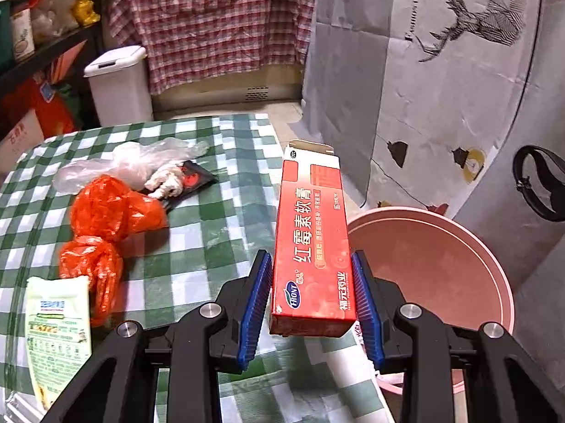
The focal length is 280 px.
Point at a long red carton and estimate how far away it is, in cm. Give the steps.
Pixel: (311, 227)
Edges: (275, 238), (348, 238)
Size in the image = 348 - 275 = 73 px
Real size ≈ 3.3 cm
Distance from the camera = focal length × real size / size in the image = 280 × 3.3 / 73 = 12.7 cm
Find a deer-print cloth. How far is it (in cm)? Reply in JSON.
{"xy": [449, 25], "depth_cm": 37.1}
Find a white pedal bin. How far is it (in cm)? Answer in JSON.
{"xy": [119, 89], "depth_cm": 70.0}
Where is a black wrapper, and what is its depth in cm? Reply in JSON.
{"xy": [187, 178], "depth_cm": 31.4}
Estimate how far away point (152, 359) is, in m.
0.061
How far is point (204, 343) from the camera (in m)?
0.063
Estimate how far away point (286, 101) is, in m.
1.268
